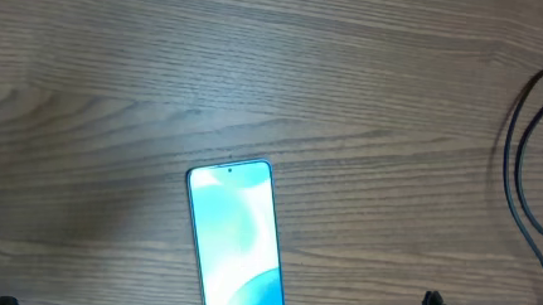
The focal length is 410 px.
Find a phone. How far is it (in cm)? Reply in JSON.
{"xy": [231, 193], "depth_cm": 36.2}
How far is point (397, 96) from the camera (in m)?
0.40
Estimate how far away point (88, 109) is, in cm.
33.7
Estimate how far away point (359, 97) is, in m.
0.39
